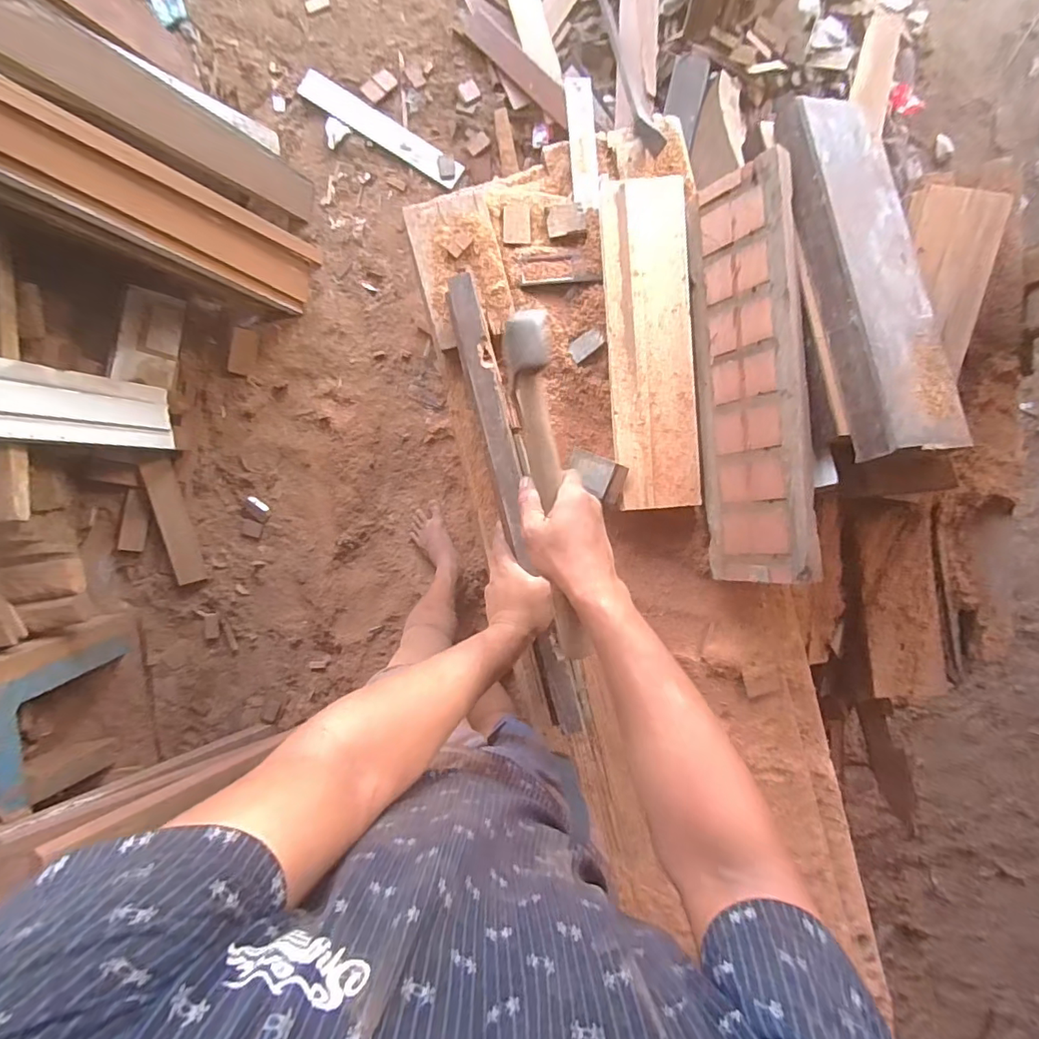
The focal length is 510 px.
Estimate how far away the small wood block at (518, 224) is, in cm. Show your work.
Opposite edges: (516, 203), (516, 246)
Real span ≈ 6.2 cm
Span in pixels = 246 − 203 = 43 px
Depth = focal length × real span ÷ span in pixels = 510 × 6.2 ÷ 43 = 73.5 cm
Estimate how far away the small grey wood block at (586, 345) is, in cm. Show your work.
Opposite edges: (570, 359), (604, 333)
Real span ≈ 6.0 cm
Span in pixels = √((604 − 570)² + (359 − 333)²) = 43 px
Depth = focal length × real span ÷ span in pixels = 510 × 6.0 ÷ 43 = 71.2 cm
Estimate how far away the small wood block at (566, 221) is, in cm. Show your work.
Opposite edges: (545, 221), (586, 221)
Real span ≈ 5.7 cm
Span in pixels = 586 − 545 = 41 px
Depth = focal length × real span ÷ span in pixels = 510 × 5.7 ÷ 41 = 70.9 cm
